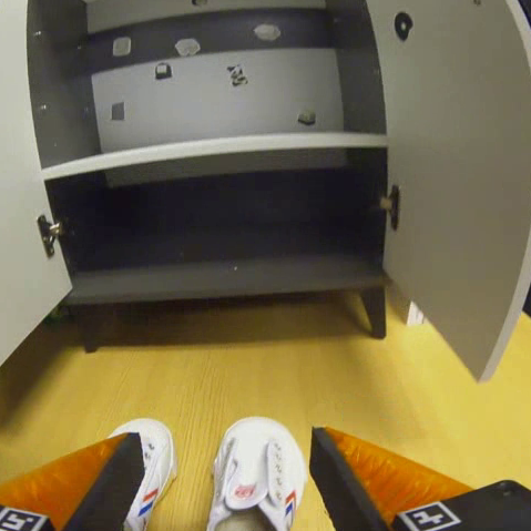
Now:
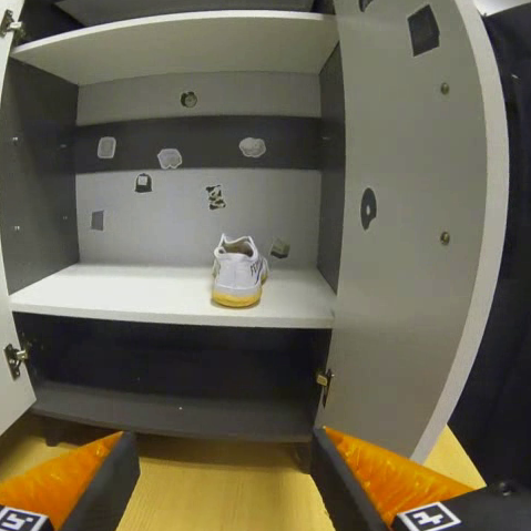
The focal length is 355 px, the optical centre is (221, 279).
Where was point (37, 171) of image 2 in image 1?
[58, 66]
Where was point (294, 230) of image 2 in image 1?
[318, 99]
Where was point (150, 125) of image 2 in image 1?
[163, 24]
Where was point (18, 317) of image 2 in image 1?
[50, 189]
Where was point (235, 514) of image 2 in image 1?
[316, 386]
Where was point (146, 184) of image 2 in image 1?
[166, 71]
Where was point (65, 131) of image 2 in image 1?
[79, 37]
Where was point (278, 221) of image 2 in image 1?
[301, 92]
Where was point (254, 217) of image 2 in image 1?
[277, 90]
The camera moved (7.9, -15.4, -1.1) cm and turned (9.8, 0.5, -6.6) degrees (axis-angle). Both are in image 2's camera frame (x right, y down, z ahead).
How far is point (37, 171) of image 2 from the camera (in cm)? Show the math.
Same point in image 1: (58, 66)
Lens distortion: too large to triangulate
Depth ≈ 52.0 cm
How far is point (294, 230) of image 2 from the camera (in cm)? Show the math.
Same point in image 1: (318, 99)
Lens distortion: too large to triangulate
Depth ≈ 66.5 cm
